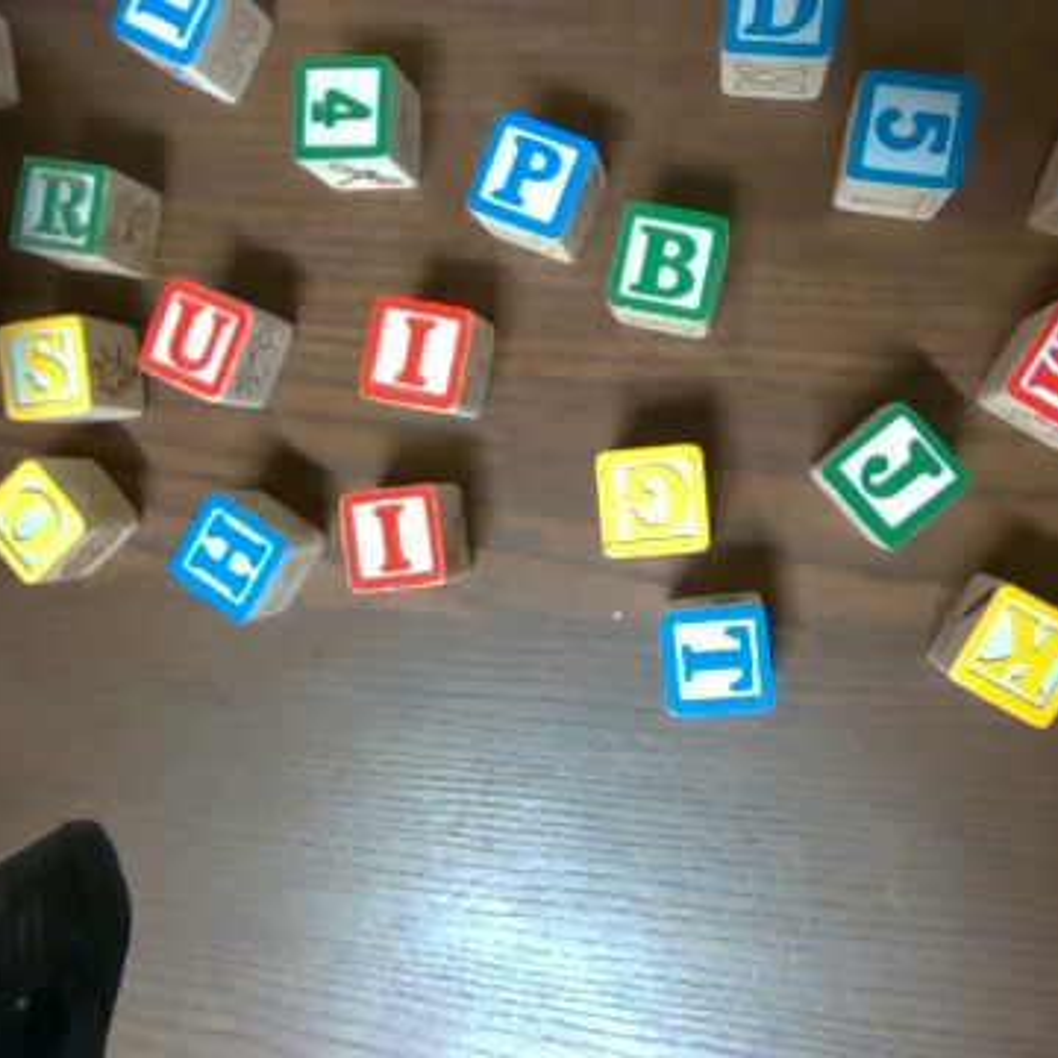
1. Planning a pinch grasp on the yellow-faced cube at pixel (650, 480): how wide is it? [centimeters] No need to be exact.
3 cm
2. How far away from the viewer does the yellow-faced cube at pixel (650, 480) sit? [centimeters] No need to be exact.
27 cm
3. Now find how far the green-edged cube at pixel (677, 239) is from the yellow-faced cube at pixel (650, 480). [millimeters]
67 mm
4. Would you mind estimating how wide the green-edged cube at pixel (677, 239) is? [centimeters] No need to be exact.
3 cm
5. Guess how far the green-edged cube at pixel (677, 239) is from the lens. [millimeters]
266 mm
